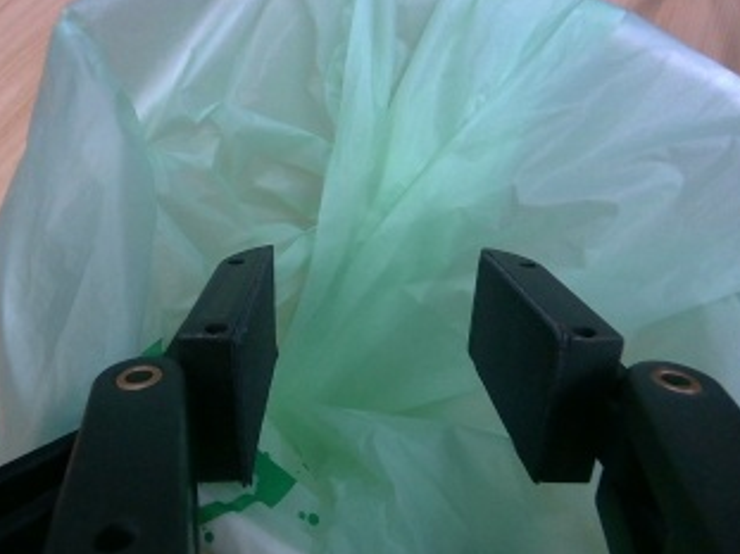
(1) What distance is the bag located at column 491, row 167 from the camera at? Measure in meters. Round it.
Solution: 0.17 meters
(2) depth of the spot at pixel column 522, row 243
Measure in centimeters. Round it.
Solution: 17 centimeters
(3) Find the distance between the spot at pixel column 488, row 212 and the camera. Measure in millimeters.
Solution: 168 millimeters
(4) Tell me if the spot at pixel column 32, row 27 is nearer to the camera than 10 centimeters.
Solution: No
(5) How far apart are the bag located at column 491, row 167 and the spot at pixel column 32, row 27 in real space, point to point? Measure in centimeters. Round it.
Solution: 30 centimeters
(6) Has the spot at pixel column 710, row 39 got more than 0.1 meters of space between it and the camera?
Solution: Yes
